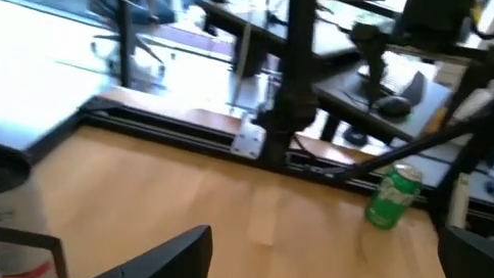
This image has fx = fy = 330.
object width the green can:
0.060m.
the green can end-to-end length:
0.128m.
